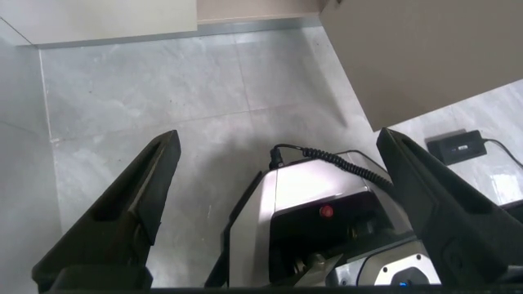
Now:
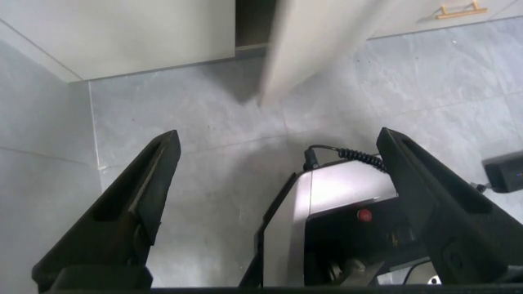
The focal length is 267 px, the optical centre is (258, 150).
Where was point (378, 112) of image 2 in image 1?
[335, 92]
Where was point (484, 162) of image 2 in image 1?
[426, 140]
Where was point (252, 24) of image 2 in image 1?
out of view
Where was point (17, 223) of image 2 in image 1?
out of view
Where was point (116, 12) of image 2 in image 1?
out of view
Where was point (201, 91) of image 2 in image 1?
[163, 65]
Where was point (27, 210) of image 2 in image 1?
out of view
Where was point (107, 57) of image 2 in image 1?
[60, 18]
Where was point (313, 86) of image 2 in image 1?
[275, 66]
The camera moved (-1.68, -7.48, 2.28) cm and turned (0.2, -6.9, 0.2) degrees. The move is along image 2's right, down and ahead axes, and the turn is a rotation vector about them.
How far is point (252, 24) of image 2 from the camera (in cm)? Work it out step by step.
Match in image 1: out of view, so can't triangulate
Depth by eye ≈ 71.8 cm
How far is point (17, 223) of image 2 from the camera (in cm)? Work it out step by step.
Match in image 1: out of view, so can't triangulate
Depth by eye ≈ 46.8 cm
